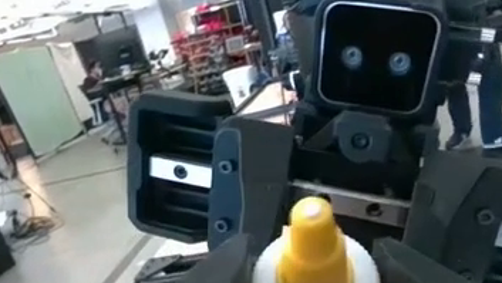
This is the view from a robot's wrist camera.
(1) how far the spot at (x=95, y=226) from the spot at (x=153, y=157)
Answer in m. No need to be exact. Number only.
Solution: 3.8
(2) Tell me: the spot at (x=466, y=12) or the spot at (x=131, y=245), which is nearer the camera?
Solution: spot at (x=466, y=12)
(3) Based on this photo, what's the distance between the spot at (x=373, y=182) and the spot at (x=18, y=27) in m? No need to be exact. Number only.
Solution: 6.1
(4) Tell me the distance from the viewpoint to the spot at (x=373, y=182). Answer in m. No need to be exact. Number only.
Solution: 0.2
